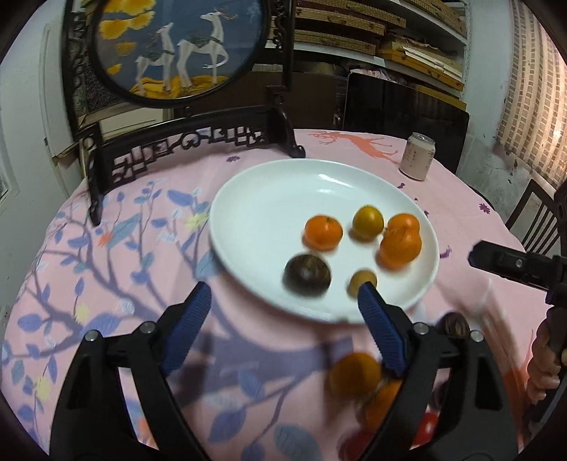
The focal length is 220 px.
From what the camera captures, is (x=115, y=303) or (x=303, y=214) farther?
(x=303, y=214)

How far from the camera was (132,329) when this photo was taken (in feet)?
0.463

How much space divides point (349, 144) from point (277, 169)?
0.275m

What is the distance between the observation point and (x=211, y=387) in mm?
118

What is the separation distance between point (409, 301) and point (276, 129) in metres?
0.378

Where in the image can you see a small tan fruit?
(361,280)

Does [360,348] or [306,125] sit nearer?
[360,348]

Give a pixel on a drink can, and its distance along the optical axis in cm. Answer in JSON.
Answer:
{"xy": [417, 156], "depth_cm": 36.2}

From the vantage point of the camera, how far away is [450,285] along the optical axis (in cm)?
19.7

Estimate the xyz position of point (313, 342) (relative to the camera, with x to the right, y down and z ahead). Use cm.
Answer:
(2.4, 9.3, 15.5)

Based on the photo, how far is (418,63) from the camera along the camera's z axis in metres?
0.805

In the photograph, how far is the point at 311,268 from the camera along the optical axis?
0.171 meters

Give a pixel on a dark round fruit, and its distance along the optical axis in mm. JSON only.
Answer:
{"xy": [307, 275], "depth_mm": 168}

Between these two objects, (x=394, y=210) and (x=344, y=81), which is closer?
(x=394, y=210)

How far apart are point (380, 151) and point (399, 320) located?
1.654 feet

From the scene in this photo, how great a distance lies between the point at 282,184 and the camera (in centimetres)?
30.2

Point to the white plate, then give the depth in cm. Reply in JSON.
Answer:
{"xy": [269, 199], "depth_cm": 28.0}

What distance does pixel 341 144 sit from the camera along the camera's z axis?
48.7cm

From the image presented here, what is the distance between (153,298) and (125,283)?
0.140 ft

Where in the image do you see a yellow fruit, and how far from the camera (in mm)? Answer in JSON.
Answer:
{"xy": [368, 222], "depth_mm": 222}

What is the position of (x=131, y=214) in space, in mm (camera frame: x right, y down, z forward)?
(-213, -15, 252)

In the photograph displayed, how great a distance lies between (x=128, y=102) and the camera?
0.734 feet
